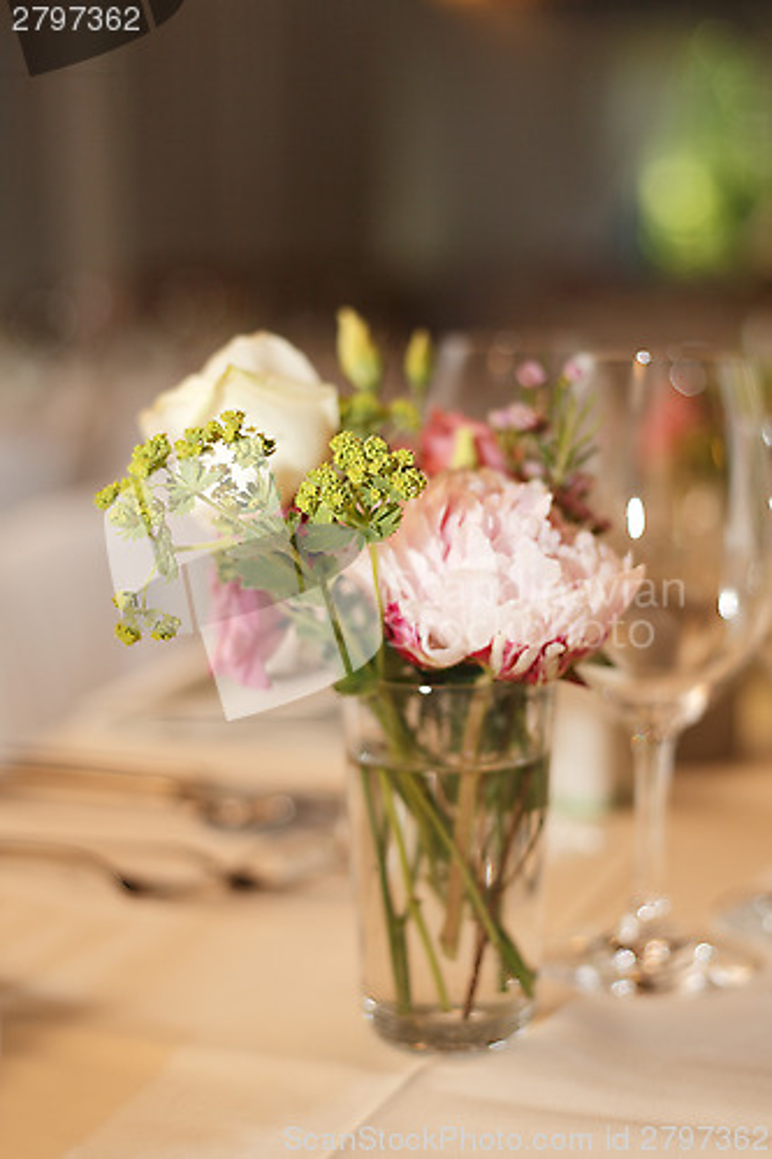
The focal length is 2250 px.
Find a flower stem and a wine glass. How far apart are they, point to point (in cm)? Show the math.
Flower stem: at (464, 817), depth: about 70.7 cm
Wine glass: at (671, 617), depth: about 76.6 cm
Difference in the image plane: about 9.5 cm
Depth difference = 76.6 - 70.7 = 5.9 cm
Total distance = sqrt(difference in the image plane^2 + depth difference^2) = sqrt(9.5^2 + 5.9^2) = 11.2 cm
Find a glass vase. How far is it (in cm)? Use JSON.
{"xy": [448, 856], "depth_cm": 70.8}
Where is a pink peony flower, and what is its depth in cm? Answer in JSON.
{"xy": [499, 580], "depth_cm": 65.8}
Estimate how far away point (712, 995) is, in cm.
76.1
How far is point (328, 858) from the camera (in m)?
0.90
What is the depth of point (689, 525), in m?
0.77
